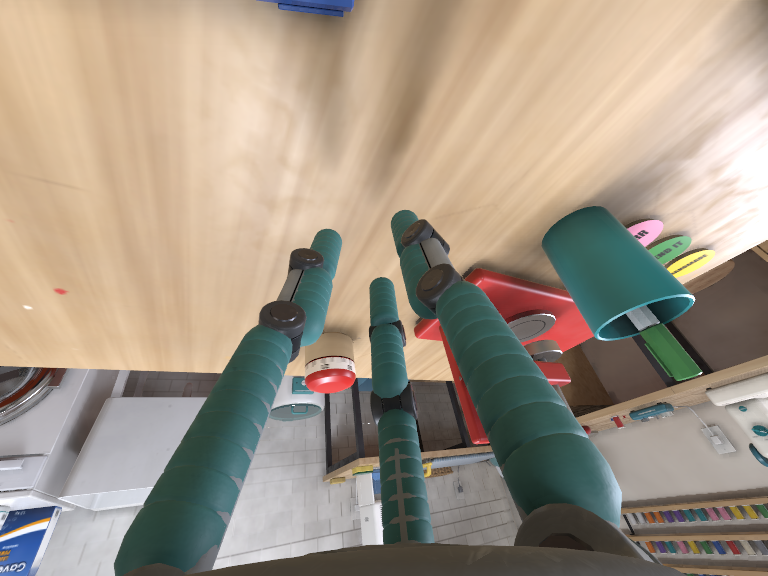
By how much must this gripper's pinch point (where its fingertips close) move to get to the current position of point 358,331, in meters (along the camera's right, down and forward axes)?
(-0.026, 0.071, 0.219)

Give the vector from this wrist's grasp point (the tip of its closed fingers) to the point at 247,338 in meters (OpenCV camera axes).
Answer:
(-0.034, 0.030, -0.077)

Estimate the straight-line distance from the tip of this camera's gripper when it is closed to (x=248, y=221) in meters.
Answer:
0.12

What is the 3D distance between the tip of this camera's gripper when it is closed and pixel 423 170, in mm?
90

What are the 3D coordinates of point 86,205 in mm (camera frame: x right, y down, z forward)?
(-196, -54, 196)

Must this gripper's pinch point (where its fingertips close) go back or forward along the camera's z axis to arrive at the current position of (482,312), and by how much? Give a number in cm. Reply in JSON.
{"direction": "back", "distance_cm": 9.2}

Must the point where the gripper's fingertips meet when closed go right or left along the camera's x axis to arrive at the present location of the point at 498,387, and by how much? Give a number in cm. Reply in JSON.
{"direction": "right", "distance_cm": 2.9}

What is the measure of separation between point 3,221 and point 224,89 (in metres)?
0.18

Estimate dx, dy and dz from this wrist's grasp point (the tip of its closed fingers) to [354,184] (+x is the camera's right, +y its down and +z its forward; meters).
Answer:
(-0.014, -0.060, 0.046)

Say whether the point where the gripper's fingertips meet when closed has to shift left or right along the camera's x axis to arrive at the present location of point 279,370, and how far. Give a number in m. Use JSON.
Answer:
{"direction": "left", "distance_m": 0.023}

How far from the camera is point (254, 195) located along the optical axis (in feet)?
0.68

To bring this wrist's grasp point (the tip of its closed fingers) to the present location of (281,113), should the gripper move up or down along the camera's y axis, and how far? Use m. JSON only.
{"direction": "up", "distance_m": 0.085}

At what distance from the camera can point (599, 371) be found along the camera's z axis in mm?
1953

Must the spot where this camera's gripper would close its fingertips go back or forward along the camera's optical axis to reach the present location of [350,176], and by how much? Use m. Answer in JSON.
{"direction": "forward", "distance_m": 0.041}

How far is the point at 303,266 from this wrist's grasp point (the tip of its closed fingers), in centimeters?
4.8

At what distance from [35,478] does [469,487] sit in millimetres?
2415

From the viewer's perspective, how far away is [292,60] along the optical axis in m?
0.15

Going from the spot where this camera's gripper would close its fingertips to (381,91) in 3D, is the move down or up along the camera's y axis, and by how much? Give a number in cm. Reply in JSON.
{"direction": "up", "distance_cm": 9.6}

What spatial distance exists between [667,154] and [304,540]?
2.20m

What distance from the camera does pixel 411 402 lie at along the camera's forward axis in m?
0.12
